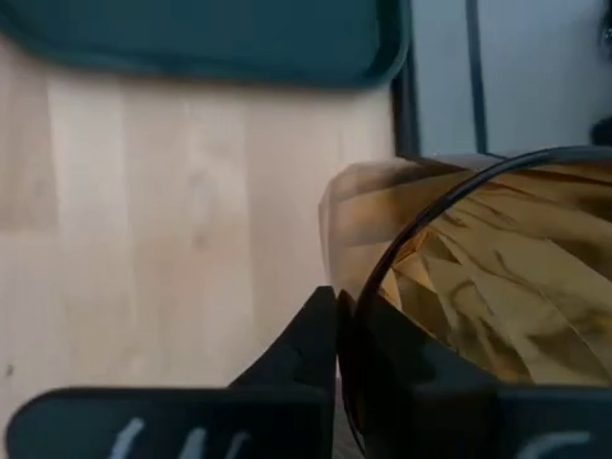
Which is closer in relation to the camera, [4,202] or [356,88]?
[4,202]

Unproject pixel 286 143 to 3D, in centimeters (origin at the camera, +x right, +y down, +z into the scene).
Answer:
(-1.6, -7.1, 34.3)

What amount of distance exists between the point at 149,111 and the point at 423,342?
0.283 meters

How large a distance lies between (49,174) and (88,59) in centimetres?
8.2

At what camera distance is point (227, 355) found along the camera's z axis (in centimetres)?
31.3

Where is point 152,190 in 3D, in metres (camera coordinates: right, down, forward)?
(-0.110, -0.028, 0.295)

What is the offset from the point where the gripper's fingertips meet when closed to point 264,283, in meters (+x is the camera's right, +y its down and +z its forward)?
(-0.041, 0.024, 0.220)

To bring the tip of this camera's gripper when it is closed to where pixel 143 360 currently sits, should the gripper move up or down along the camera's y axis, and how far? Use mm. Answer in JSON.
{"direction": "down", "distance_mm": 72}

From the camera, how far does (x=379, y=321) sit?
82mm

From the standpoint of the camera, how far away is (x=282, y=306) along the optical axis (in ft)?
1.100

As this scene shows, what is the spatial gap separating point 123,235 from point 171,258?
0.120 feet

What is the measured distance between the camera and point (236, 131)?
0.325 metres

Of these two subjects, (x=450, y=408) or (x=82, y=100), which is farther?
(x=82, y=100)

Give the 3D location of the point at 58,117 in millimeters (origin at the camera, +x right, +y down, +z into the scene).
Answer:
(-166, -75, 273)

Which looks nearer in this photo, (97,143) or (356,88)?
(97,143)

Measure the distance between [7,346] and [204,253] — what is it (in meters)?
0.136

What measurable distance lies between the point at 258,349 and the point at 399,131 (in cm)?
23.8

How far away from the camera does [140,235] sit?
0.290 meters

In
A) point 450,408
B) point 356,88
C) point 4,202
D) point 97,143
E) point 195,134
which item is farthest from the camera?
point 356,88

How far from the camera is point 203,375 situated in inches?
11.99

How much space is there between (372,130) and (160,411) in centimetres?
37.1

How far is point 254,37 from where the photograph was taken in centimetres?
34.2

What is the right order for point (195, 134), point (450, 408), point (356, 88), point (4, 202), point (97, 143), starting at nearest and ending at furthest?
point (450, 408)
point (4, 202)
point (97, 143)
point (195, 134)
point (356, 88)

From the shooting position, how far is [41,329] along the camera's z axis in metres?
0.260

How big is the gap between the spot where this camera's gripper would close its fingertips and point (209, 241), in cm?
21.7

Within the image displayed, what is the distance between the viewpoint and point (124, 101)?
11.52 inches

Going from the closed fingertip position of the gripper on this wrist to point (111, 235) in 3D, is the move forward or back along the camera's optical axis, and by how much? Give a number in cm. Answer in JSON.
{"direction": "forward", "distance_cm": 17.2}
